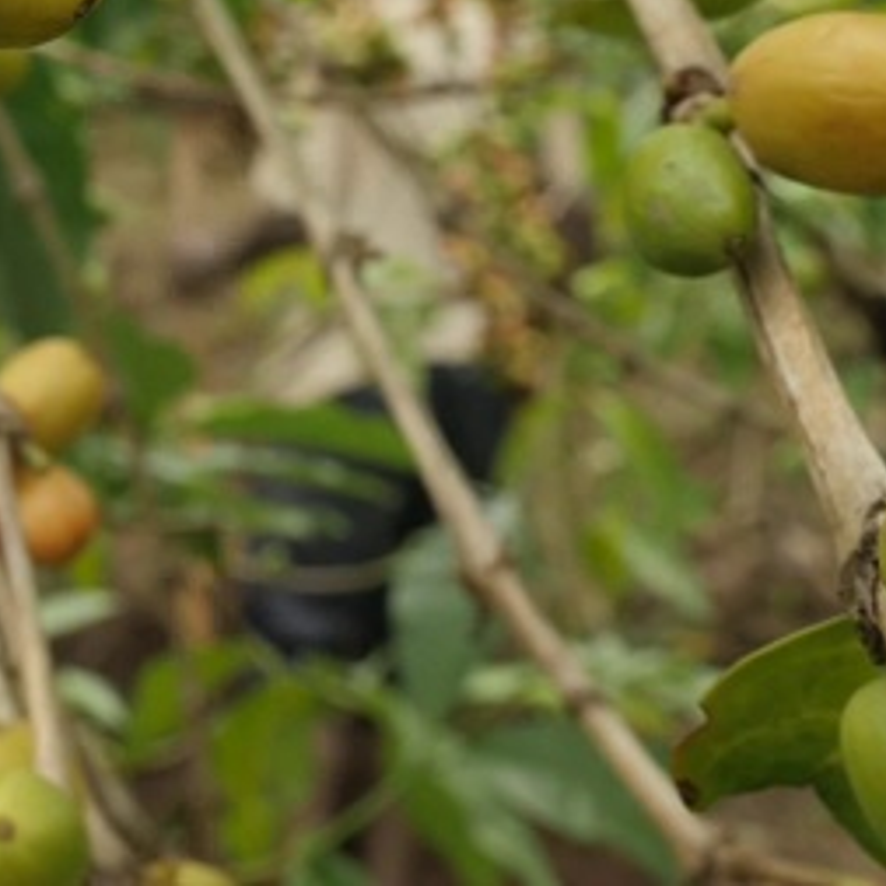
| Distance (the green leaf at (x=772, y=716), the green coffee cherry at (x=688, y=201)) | 0.031m |
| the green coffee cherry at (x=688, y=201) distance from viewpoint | 0.178m |
